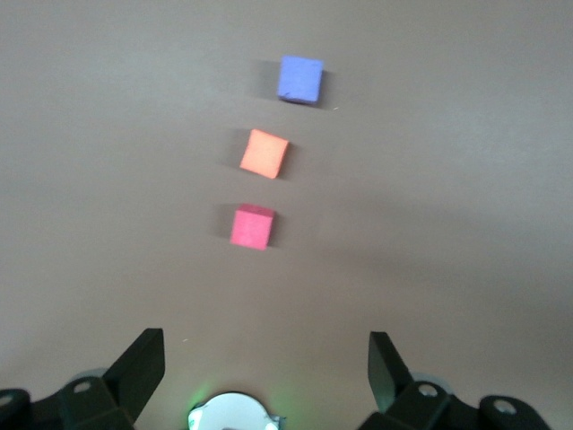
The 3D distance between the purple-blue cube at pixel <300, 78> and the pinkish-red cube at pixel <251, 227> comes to 25 cm.
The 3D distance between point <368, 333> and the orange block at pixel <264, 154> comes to 40 cm.
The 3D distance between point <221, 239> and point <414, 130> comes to 40 cm.
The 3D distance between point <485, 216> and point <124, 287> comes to 70 cm.
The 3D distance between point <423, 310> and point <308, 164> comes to 36 cm.
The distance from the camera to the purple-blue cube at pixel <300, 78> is 53 cm.
